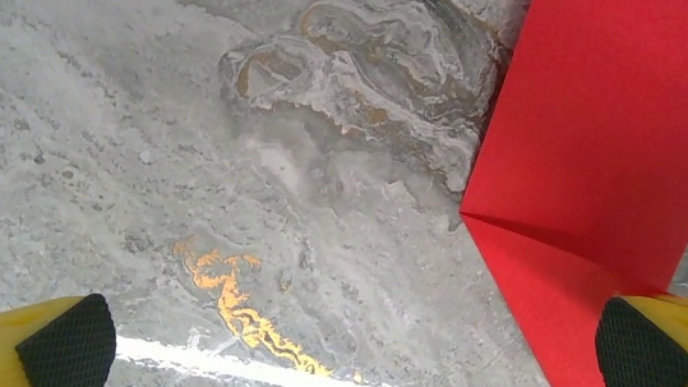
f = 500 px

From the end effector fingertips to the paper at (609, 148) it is 134 millimeters.
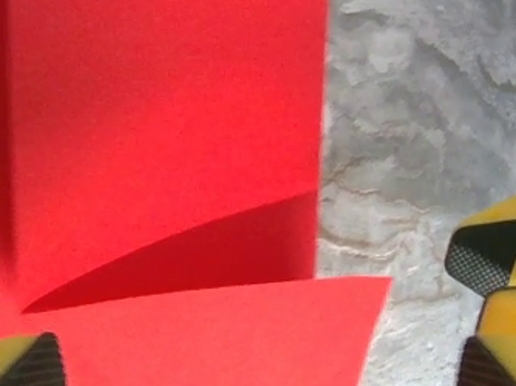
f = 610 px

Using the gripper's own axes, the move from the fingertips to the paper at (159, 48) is 24 millimeters to the left, 30 millimeters up and 70 millimeters forward.
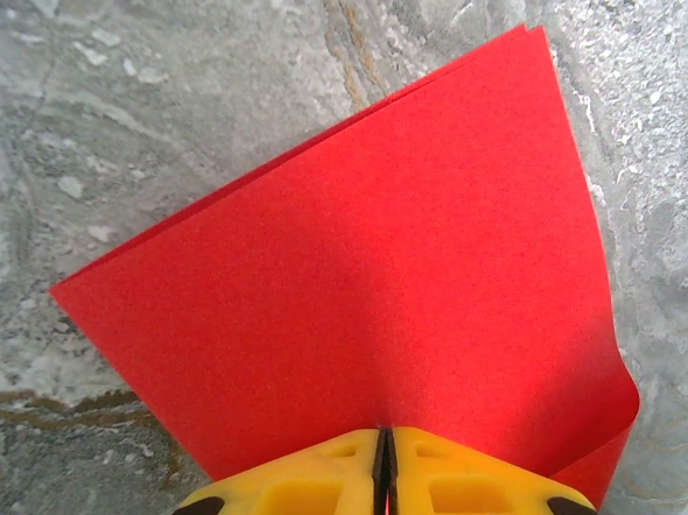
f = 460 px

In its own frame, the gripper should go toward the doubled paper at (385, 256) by 0 millimeters to the left and 40 millimeters up.
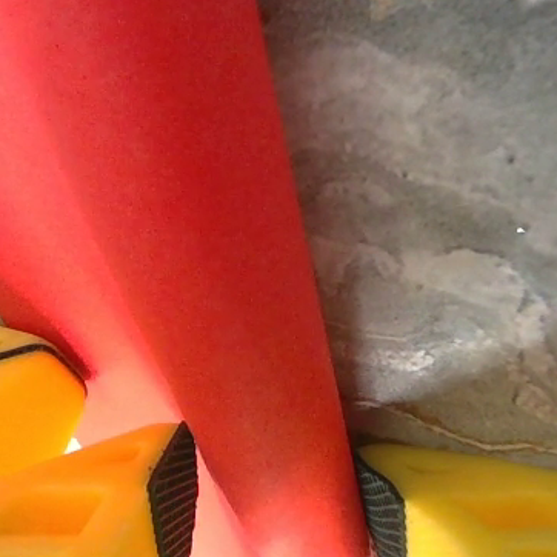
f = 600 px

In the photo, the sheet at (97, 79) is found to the left of the gripper.
